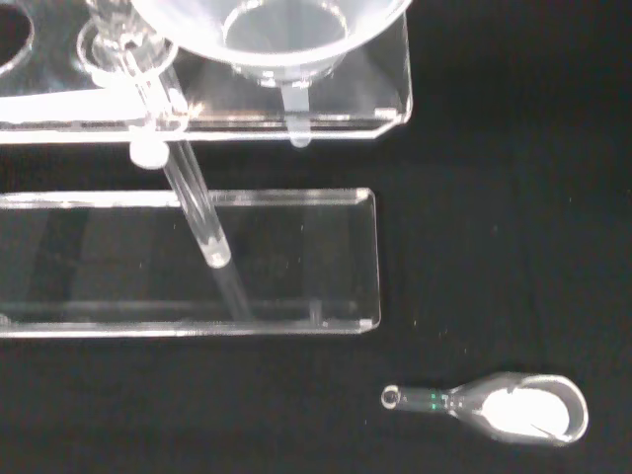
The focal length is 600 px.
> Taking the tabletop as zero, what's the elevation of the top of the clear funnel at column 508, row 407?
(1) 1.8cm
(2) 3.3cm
(1) 1.8cm
